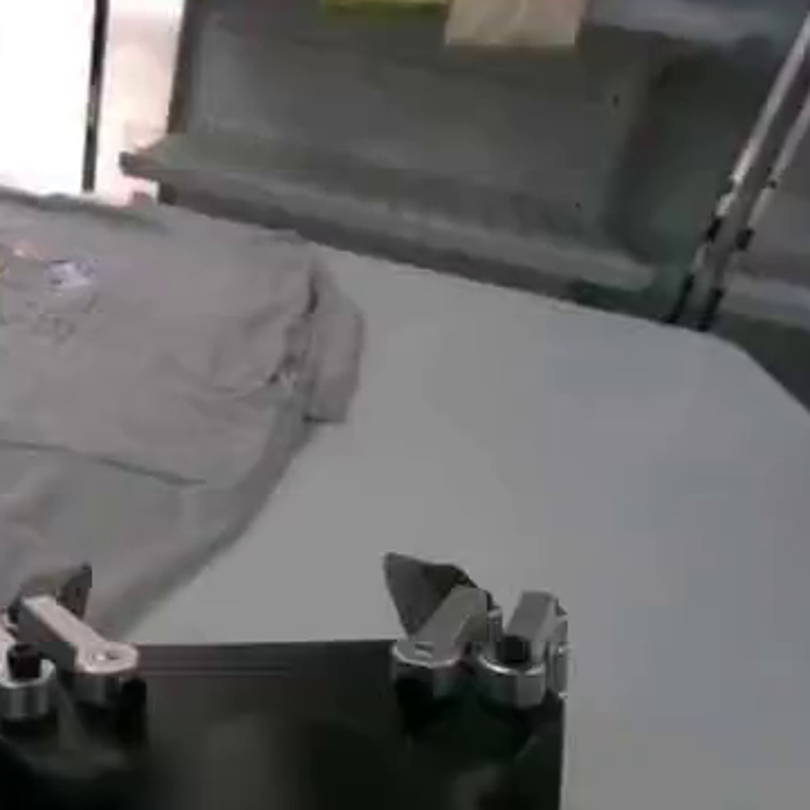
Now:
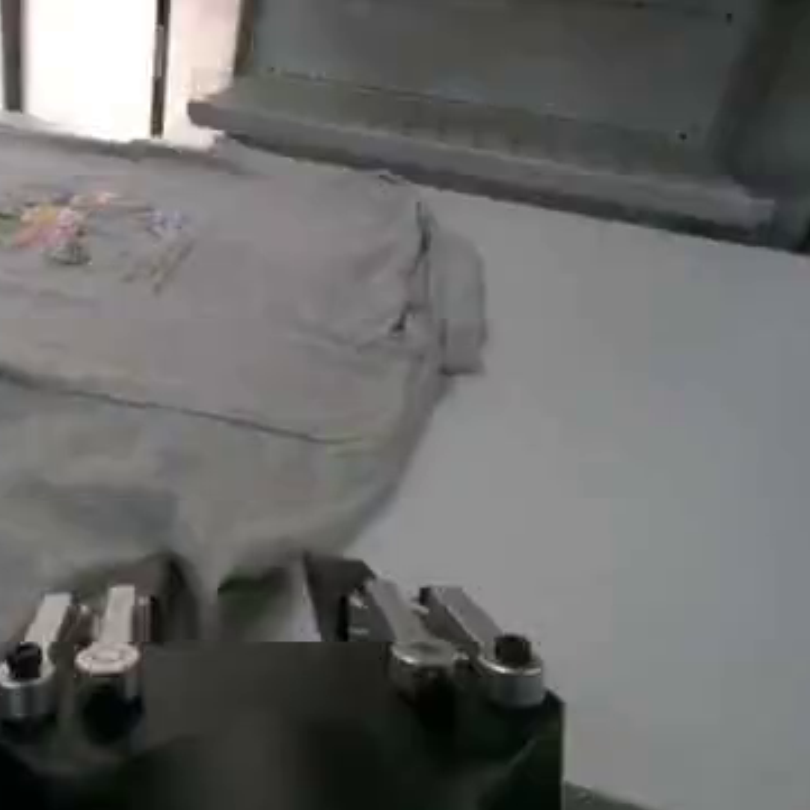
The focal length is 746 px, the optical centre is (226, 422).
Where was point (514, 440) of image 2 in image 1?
[362, 483]
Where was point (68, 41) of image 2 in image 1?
[9, 86]
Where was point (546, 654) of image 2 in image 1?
hidden
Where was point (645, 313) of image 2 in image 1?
[502, 371]
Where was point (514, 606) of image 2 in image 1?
[334, 626]
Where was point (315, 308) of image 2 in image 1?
[202, 360]
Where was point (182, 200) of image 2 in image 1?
[95, 254]
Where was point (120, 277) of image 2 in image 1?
[25, 326]
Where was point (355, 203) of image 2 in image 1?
[257, 261]
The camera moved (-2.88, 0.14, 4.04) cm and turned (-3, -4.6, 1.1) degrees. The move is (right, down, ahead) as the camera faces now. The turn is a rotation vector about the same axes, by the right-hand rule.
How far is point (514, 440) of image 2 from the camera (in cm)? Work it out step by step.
Match in image 1: (362, 483)
Lens distortion: small
Without the rotation = (362, 483) rotated by (3, 4.6, -1.1) degrees = (425, 441)
Parallax in x = 425 − 514 = -89 px
Pixels from centre = 425 − 226 = 199 px
Depth = (focal length × move right − pixels from centre × move ahead) / parallax = (746 × (-2.88) − 199 × 4.04) / (-89) = (-2148.48 − 803.96) / (-89) = -2952.44 / (-89) = 33.2 cm
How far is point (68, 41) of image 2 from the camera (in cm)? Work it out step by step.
Match in image 1: (9, 86)
Lens distortion: small
Without the rotation = (9, 86) rotated by (3, 4.6, -1.1) degrees = (61, 49)
Parallax in y = 49 − 41 = 8 px, too small to triangulate
Depth ≈ 186.4 cm
